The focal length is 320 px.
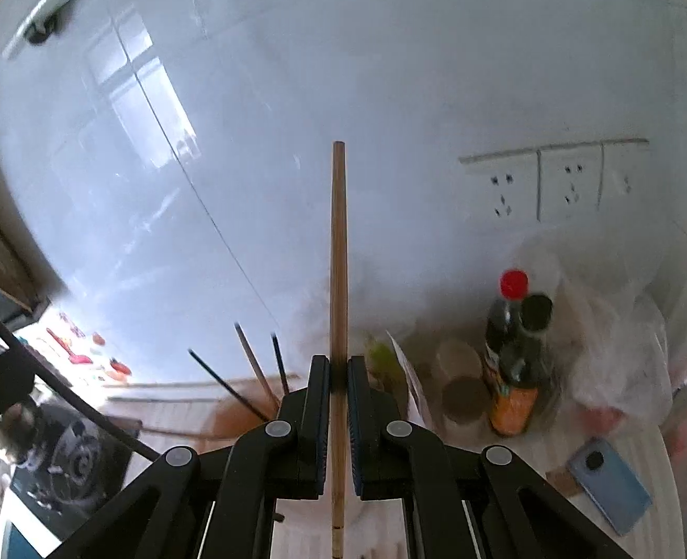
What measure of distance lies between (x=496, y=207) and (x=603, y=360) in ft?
0.693

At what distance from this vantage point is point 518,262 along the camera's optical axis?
337 millimetres

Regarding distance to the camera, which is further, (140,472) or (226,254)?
(140,472)

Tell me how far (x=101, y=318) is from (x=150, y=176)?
33.4cm

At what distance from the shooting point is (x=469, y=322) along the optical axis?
406mm

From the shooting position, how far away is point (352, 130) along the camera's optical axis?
0.849ft

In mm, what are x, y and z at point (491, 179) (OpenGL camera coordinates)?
(141, 95, -278)

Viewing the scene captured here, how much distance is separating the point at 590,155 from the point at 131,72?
18.13 inches

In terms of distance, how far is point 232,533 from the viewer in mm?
43

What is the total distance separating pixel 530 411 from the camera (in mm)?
314

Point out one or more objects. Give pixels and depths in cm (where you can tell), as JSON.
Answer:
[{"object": "plastic bag", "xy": [617, 333], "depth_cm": 26.1}, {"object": "blue phone", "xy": [607, 483]}, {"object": "black chopstick", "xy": [226, 385]}, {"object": "wooden chopstick", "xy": [337, 261]}]

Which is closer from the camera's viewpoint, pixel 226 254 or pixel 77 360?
pixel 226 254

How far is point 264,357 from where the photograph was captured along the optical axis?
1.590ft

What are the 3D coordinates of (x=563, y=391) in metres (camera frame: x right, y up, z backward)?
(0.265, -0.134, -0.307)

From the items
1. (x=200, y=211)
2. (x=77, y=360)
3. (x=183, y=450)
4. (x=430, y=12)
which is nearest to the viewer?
(x=183, y=450)

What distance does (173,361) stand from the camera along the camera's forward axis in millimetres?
524

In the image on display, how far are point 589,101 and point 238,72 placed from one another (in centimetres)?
32.6

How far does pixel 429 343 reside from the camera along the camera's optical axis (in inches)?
17.18
